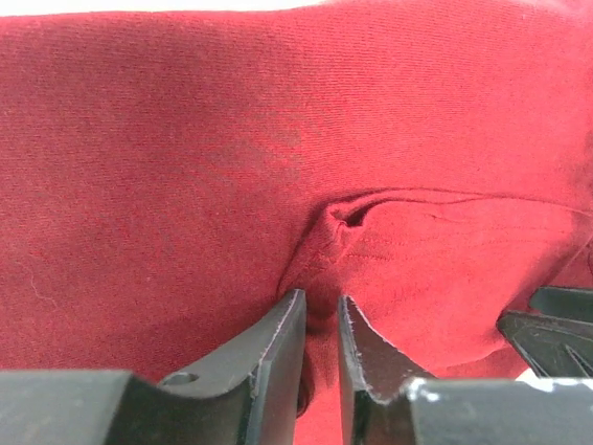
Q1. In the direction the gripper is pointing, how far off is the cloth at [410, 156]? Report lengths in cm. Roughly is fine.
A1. 4 centimetres

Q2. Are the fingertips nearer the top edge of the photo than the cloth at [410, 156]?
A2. No

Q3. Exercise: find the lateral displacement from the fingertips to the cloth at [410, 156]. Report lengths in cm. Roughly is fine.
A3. Right 3 centimetres

